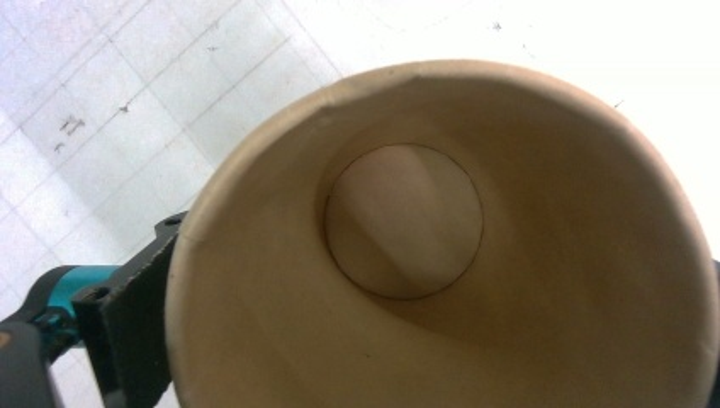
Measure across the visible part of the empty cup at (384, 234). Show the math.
Actual size ≈ 5.0 cm
Endpoints: (180, 234), (702, 234)
Size in pixels = 702 - 180 = 522 px
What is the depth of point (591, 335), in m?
0.064
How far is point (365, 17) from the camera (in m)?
0.116
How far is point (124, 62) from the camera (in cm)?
12.3
